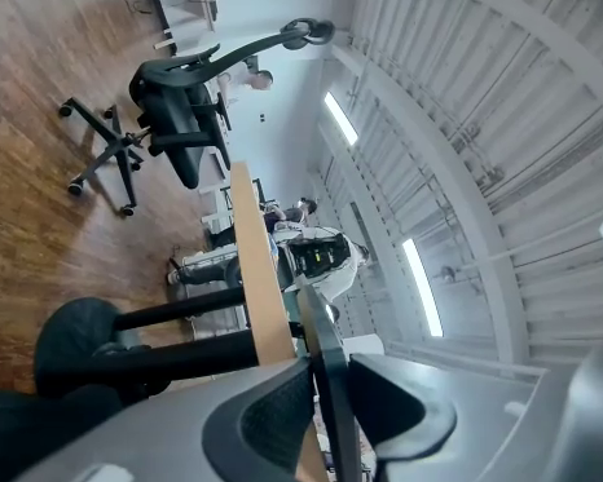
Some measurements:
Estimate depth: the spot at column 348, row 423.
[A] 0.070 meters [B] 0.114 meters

A

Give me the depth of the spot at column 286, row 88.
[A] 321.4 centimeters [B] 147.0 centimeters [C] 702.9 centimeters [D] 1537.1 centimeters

A

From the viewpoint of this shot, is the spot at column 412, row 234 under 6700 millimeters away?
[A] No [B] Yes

B

